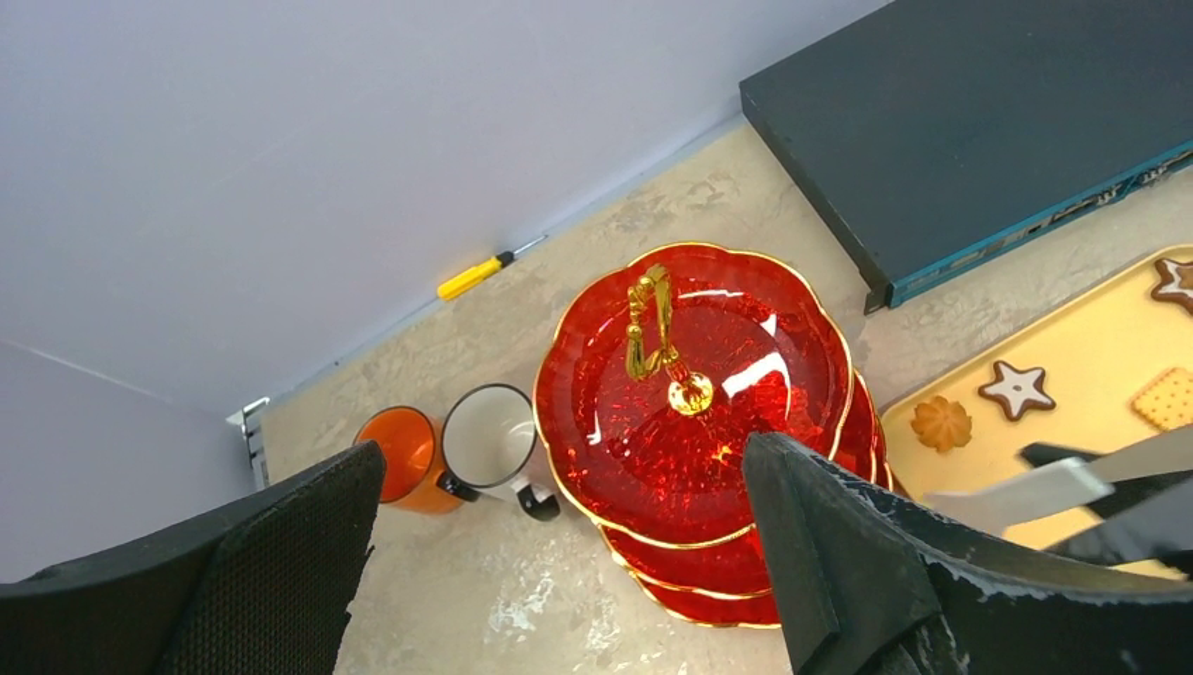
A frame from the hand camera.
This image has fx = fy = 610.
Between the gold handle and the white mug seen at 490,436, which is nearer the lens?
The gold handle.
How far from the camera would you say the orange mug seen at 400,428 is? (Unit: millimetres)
Around 555 mm.
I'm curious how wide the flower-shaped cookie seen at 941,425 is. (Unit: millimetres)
Around 41 mm.
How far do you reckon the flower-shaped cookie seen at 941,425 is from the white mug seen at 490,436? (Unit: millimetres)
Around 371 mm.
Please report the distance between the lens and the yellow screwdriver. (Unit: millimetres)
Around 695 mm.
